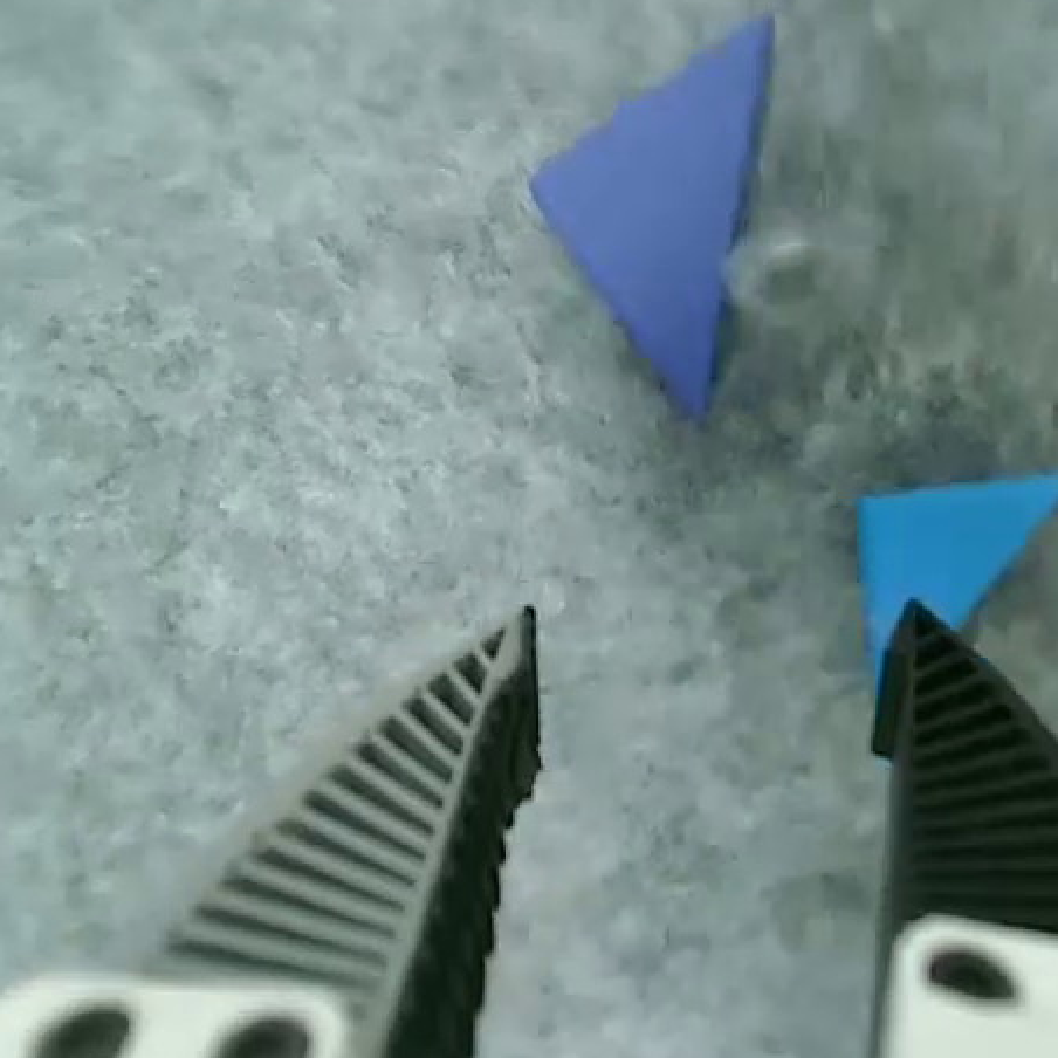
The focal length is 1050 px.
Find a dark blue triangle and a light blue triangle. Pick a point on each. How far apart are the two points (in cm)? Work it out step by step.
Dark blue triangle: pixel (642, 202), depth ≈ 16.9 cm
Light blue triangle: pixel (939, 544), depth ≈ 16.7 cm
Difference in the image plane ≈ 7.2 cm
Depth difference = 16.9 - 16.7 = 0.2 cm
Total distance = √(difference in the image plane² + depth difference²) = √(7.2² + 0.2²) = 7.2 cm
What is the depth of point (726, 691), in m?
0.180
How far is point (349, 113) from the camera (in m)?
0.180
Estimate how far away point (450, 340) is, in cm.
18.0
